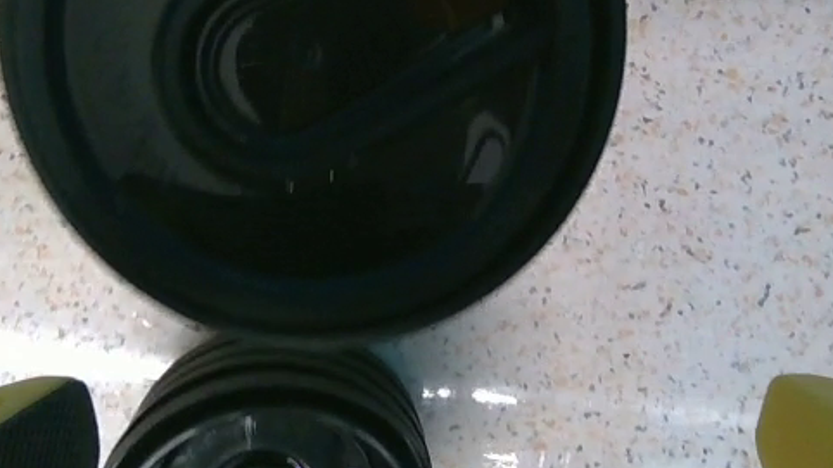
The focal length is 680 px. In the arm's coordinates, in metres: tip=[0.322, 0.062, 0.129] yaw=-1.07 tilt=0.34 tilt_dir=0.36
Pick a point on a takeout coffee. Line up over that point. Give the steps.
Takeout coffee: at (310, 31)
Going straight down, the gripper lands at: (401, 222)
Offset right in the picture ≈ -0.013 m
Offset up in the picture ≈ 0.051 m
Picture right, in the arm's axes = (cos(yaw), sin(yaw)) = (cos(-1.07), sin(-1.07)) = (0.480, -0.877)
Picture up, in the arm's axes = (-sin(yaw), cos(yaw)) = (0.877, 0.480)
Move = offset right * picture right + offset up * picture up = -0.013 * (0.480, -0.877) + 0.051 * (0.877, 0.480) = (0.038, 0.036) m
New position = tip + move = (0.322, 0.062) + (0.038, 0.036) = (0.360, 0.098) m
Length of the move = sqrt(0.038^2 + 0.036^2) = 0.052 m
Lined up before the move (within 0.02 m)? 0.052 >= 0.02, so no
